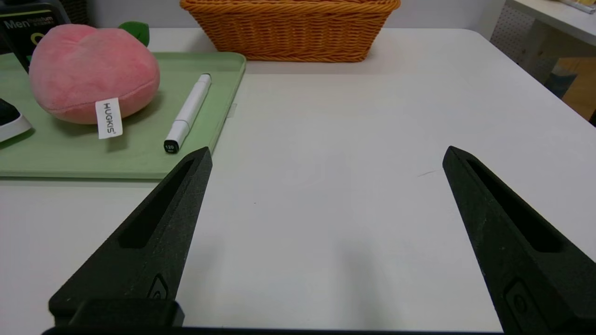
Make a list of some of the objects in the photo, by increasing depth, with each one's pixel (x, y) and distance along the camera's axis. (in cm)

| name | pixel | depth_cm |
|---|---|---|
| pink peach plush toy | [73, 67] | 27.5 |
| black and white object | [108, 111] | 28.0 |
| black and white object | [13, 123] | 28.9 |
| green tray | [56, 148] | 29.3 |
| white marker pen | [181, 127] | 29.5 |
| orange wicker basket | [310, 30] | 40.8 |

